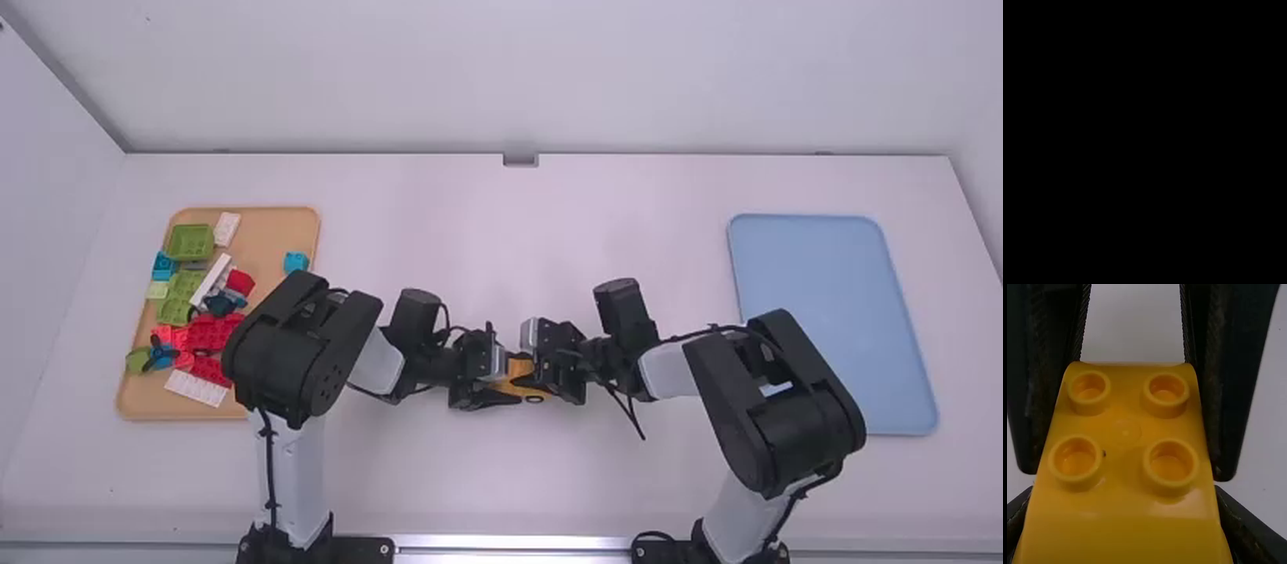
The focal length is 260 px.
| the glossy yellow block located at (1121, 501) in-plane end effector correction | Right: 0.0 cm and up: 3.2 cm. |
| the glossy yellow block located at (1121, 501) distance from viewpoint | 5.3 cm. |
